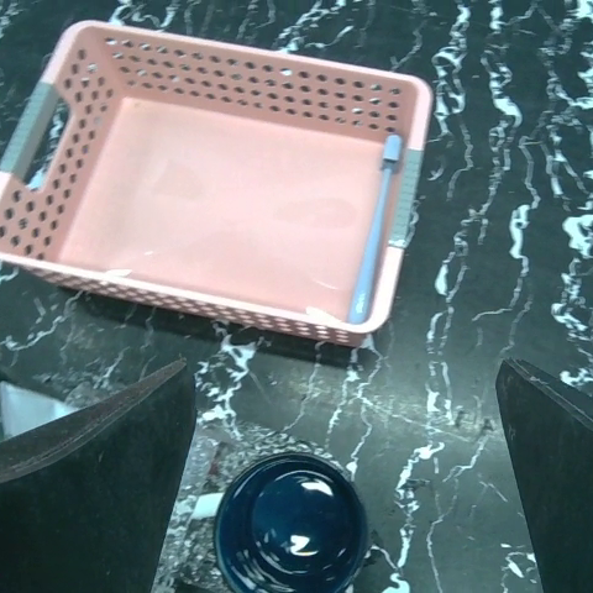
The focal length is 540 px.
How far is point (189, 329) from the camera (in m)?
0.435
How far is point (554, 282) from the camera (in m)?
0.451
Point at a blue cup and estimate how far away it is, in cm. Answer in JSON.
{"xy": [290, 515], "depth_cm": 37.8}
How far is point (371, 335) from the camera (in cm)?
43.5
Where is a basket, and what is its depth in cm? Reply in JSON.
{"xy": [214, 209], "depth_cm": 46.4}
